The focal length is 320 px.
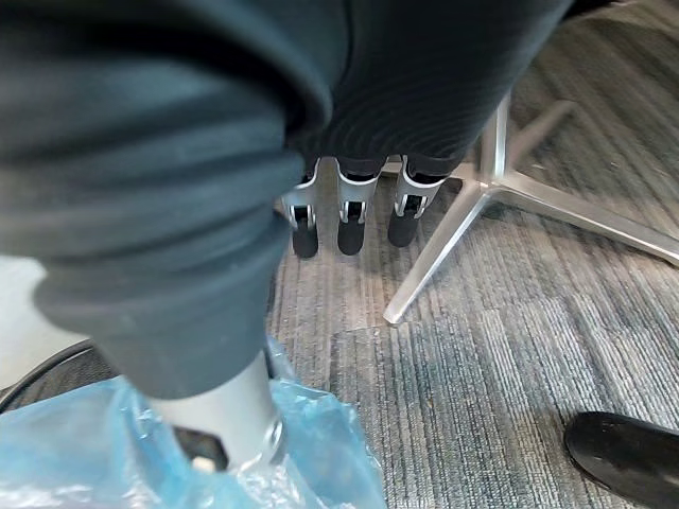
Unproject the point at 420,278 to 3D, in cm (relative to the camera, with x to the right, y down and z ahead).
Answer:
(11.6, 1.5, 41.3)

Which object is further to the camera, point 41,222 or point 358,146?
point 358,146

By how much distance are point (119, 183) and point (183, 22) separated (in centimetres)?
2.1

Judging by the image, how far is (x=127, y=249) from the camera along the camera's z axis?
0.154 ft

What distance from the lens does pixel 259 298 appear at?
0.065 meters

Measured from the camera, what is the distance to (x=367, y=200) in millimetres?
145

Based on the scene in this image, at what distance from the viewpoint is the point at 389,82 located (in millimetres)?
59

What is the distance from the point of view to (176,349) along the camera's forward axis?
5.7 centimetres

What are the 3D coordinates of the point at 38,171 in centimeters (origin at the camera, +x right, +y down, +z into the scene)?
(-3.7, -1.2, 4.0)

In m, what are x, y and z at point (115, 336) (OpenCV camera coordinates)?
(-0.036, 0.012, 0.054)

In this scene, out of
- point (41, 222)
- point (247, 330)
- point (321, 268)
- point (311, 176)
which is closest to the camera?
point (41, 222)

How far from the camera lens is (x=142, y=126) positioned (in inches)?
1.60

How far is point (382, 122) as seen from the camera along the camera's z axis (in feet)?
0.226

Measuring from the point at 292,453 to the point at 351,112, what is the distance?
106mm

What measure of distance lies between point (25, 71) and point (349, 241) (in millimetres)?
136

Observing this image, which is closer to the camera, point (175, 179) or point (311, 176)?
point (175, 179)

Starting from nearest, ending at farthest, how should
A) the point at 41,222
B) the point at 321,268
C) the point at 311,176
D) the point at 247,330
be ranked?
1. the point at 41,222
2. the point at 247,330
3. the point at 311,176
4. the point at 321,268

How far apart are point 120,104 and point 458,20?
49 mm

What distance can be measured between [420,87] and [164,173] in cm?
4.8

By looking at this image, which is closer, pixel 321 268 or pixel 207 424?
pixel 207 424

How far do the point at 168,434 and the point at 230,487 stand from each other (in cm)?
3.6

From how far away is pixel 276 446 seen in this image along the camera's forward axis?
0.088 m

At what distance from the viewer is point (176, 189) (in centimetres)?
4.5
